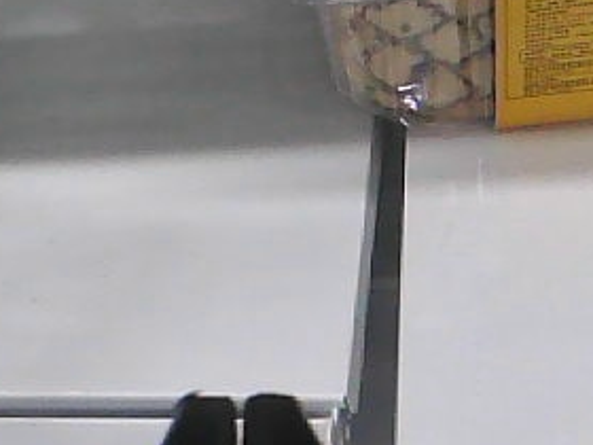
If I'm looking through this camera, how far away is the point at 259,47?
0.506 m.
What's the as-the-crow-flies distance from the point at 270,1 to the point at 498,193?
0.197 m.
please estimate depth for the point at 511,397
0.326 m.
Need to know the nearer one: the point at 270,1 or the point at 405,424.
The point at 405,424.
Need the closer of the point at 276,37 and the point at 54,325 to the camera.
The point at 54,325.
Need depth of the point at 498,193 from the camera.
0.395 m.
